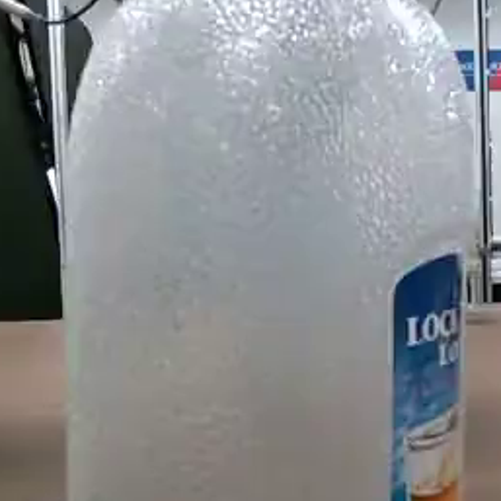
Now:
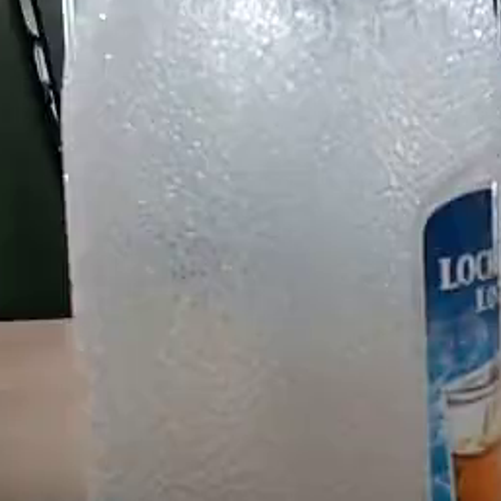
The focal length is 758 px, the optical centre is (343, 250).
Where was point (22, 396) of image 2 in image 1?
out of view
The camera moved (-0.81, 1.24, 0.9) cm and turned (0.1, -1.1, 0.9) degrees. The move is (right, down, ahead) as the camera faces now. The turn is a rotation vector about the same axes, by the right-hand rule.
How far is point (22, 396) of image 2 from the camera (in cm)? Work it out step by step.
Match in image 1: out of view, so can't triangulate
Depth by eye ≈ 76.6 cm
